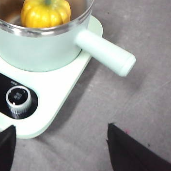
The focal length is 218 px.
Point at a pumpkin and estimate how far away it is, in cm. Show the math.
Location: (45, 9)
Opposite edges: (21, 11), (70, 8)
Apparent size = √((70 - 21)² + (11 - 8)²) = 49 px
Actual size ≈ 7.8 cm
Depth = focal length × actual size / apparent size = 218 × 7.8 / 49 = 34.7 cm
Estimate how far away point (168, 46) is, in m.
0.451
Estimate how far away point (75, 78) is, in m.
0.333
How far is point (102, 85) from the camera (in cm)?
39.4
